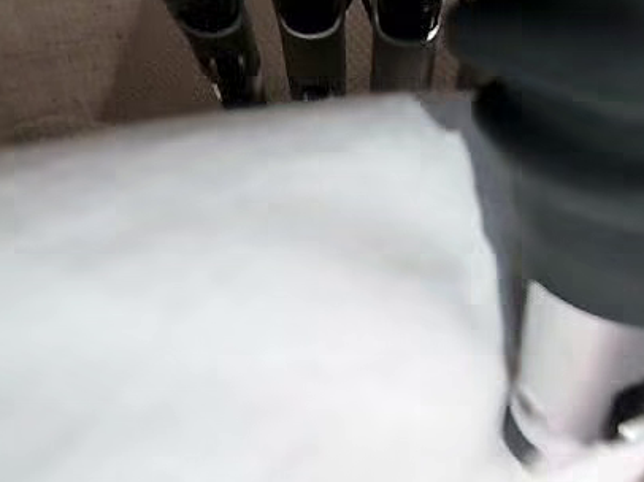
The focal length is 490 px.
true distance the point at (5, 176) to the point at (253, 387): 0.047 meters
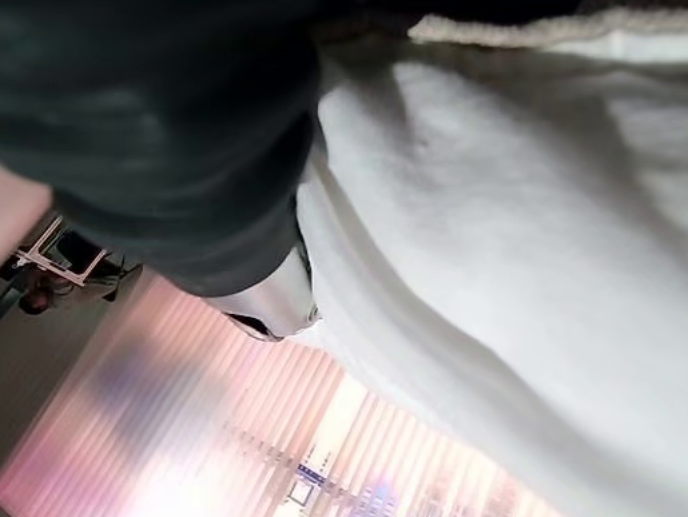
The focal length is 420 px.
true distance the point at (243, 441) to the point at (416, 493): 0.625 meters
